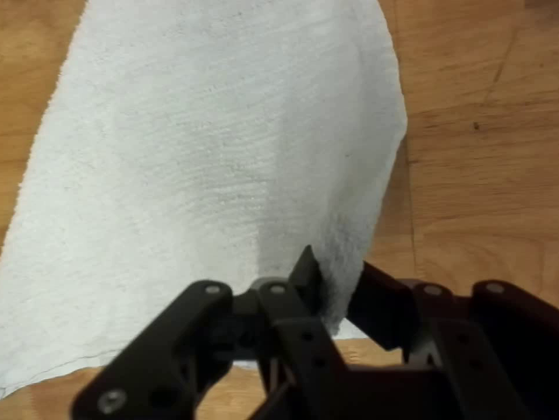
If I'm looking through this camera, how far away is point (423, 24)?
25.0 centimeters
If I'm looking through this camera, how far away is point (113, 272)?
26.9 centimeters
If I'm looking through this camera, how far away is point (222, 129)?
23.6 centimeters
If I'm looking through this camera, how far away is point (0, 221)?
30.9 centimeters
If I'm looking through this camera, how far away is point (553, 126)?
25.7 centimeters
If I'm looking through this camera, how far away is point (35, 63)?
27.8 centimeters
